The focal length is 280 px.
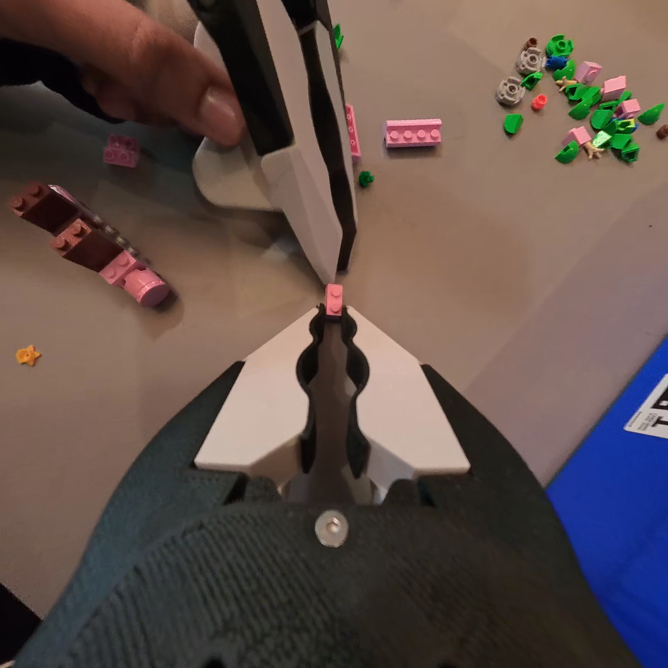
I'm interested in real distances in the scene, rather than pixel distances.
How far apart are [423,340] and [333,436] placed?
7.2 cm

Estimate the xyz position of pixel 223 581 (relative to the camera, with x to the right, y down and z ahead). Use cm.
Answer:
(-1.7, 3.8, 4.3)

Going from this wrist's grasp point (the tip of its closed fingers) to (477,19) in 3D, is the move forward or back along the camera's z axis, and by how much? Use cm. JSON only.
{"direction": "forward", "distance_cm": 2.9}

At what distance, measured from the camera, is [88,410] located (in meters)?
0.143

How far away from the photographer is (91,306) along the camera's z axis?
0.487 ft

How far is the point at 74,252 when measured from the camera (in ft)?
0.379

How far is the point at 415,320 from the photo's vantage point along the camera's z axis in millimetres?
159

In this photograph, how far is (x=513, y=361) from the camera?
0.160 meters

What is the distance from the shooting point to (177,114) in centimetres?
10.0

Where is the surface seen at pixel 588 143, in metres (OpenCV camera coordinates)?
(0.157, -0.118, 0.173)

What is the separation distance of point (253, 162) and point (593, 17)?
261mm

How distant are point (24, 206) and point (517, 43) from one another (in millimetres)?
288

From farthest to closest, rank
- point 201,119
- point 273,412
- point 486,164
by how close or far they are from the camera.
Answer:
point 486,164 → point 201,119 → point 273,412

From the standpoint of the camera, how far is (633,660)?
4.0 centimetres

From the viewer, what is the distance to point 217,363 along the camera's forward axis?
15.0 cm

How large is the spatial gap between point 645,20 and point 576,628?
13.51 inches

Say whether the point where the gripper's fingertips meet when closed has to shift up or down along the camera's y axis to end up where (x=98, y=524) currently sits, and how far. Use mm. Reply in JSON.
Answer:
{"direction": "down", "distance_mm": 51}

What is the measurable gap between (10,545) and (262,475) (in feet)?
0.556

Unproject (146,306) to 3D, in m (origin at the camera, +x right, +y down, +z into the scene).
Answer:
(-0.095, -0.014, 0.142)

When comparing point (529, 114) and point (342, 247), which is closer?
point (342, 247)

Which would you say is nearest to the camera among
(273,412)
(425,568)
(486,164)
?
(425,568)

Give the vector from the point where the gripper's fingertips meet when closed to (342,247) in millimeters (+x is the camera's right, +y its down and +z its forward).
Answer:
(4, -31, -6)

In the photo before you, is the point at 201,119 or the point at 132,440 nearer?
the point at 201,119

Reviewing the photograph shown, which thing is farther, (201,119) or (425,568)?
(201,119)

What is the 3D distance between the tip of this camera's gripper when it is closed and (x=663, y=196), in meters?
0.221

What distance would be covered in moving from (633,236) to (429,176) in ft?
0.431

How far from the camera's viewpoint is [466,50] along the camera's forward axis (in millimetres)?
179
